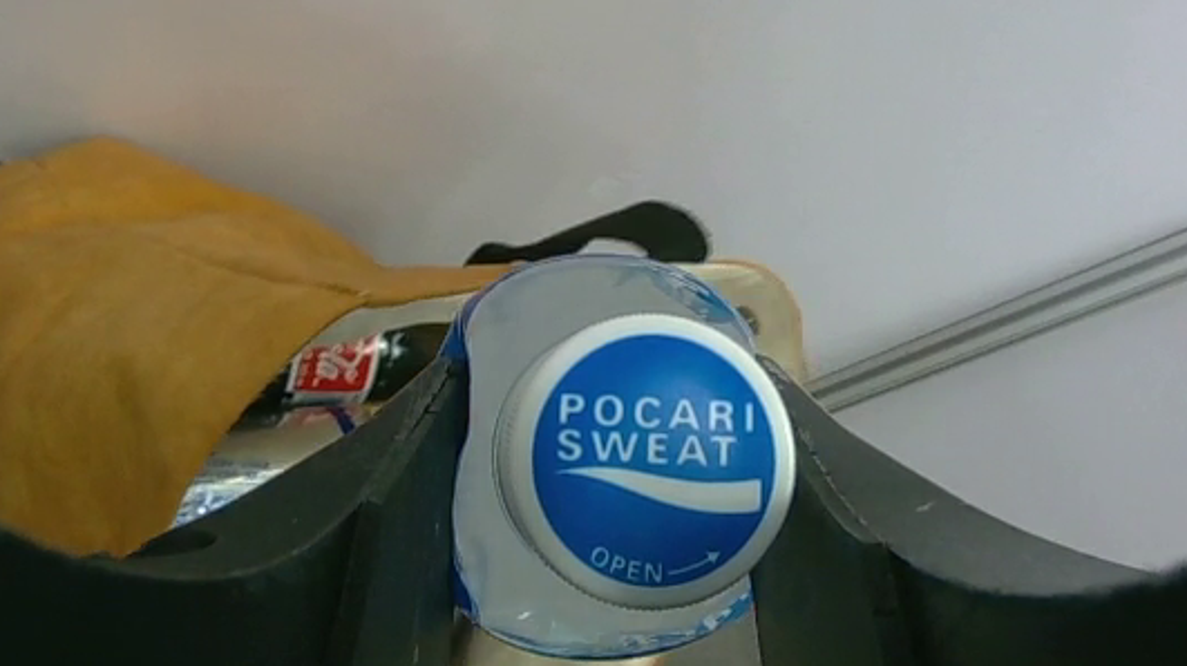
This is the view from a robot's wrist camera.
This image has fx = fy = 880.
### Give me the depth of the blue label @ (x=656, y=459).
10 cm.

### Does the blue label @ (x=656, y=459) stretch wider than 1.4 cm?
Yes.

